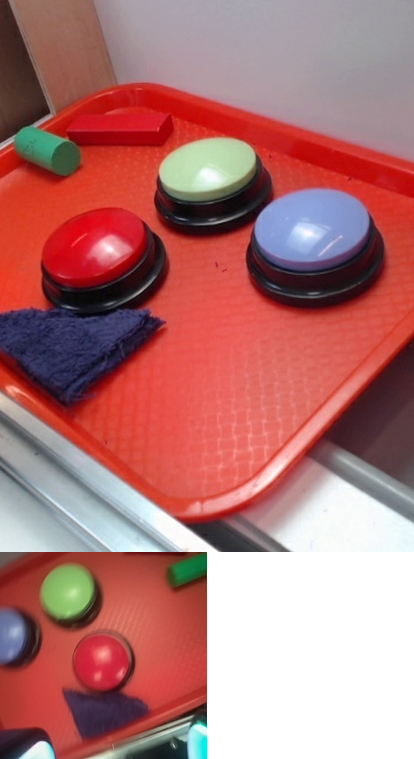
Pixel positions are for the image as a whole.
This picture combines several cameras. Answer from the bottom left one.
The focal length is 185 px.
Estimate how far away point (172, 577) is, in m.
0.253
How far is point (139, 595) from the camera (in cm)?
26.9
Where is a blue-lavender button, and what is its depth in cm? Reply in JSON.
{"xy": [5, 636], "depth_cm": 24.8}
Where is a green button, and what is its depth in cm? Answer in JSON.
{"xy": [67, 591], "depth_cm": 24.1}
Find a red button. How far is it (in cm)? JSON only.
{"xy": [101, 661], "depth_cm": 23.6}
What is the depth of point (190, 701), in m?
0.252
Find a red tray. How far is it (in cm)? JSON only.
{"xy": [199, 648], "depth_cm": 26.3}
